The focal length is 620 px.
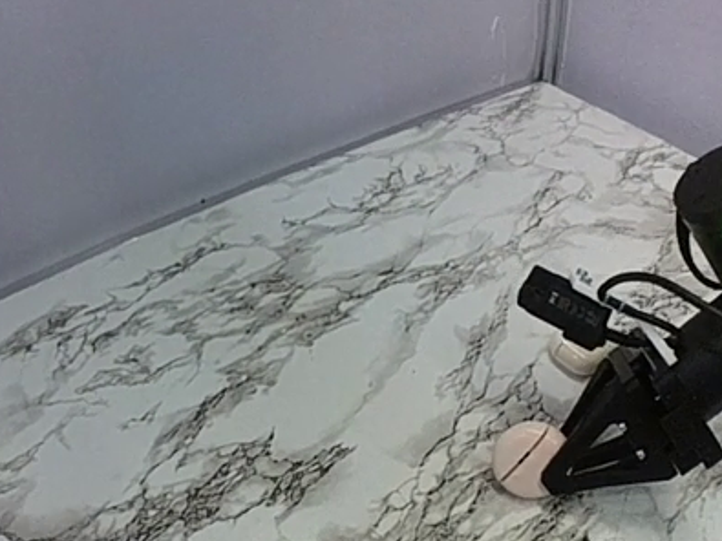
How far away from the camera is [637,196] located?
61.4cm

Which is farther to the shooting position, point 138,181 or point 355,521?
point 138,181

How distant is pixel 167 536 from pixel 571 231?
441 millimetres

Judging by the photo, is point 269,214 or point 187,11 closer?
point 187,11

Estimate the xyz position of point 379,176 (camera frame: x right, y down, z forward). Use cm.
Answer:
(2.0, -9.9, 65.0)

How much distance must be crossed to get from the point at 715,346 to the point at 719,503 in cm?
13.4

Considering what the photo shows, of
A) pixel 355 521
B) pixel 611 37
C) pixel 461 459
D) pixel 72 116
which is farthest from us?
pixel 611 37

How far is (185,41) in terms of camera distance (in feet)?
1.787

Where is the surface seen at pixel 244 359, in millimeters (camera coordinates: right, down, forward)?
(-89, 68, 464)

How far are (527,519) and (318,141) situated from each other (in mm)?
488

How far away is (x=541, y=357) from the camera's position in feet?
1.494

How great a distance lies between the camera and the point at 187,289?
527 mm

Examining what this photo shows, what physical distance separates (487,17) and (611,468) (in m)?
0.621

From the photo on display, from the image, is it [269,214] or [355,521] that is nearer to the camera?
[355,521]

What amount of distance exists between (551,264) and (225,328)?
28.8cm

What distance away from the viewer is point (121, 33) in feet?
1.651

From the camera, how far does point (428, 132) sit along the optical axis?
0.720 m

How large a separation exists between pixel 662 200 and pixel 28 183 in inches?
25.34

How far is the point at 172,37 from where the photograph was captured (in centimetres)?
53.5

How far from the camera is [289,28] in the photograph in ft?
1.983

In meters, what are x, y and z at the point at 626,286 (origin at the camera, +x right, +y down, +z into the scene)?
(0.234, 0.013, 0.511)

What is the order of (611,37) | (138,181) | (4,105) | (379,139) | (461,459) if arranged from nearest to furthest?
(461,459)
(4,105)
(138,181)
(379,139)
(611,37)

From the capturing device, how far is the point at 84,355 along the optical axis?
468 millimetres
